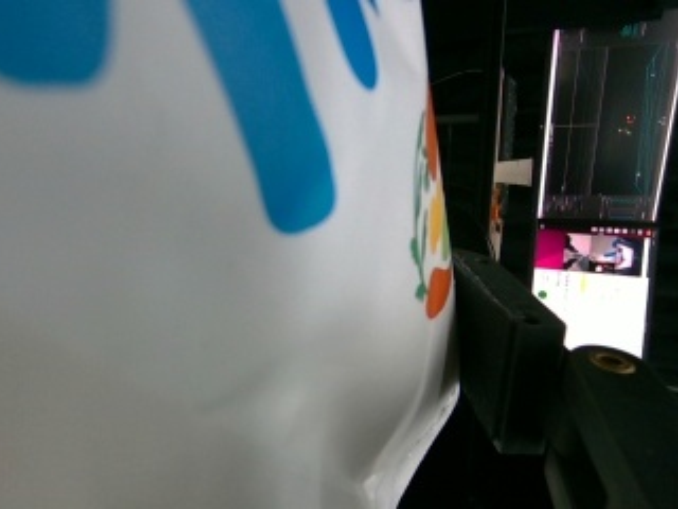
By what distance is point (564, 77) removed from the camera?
63.62 inches

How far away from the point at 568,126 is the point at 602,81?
0.555 feet

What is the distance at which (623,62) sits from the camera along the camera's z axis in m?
1.559

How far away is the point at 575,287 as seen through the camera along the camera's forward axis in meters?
1.591

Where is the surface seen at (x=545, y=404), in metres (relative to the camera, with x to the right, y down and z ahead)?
(0.035, 0.026, 0.081)

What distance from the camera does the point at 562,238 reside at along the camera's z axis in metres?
1.598

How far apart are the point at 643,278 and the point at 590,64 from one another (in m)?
0.732

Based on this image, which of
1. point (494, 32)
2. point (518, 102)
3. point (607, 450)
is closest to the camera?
point (607, 450)

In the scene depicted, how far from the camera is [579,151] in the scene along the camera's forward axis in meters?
1.629

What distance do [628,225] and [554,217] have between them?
22.6 centimetres

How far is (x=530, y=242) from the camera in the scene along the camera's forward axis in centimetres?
178.2

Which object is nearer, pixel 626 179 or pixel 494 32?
pixel 494 32

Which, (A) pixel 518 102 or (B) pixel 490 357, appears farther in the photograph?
(A) pixel 518 102

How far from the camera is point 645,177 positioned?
1.580 meters

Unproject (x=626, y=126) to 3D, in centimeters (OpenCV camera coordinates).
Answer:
(95.2, -42.7, 158.0)

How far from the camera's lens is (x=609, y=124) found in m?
1.594

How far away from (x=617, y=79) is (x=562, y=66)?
0.175 metres
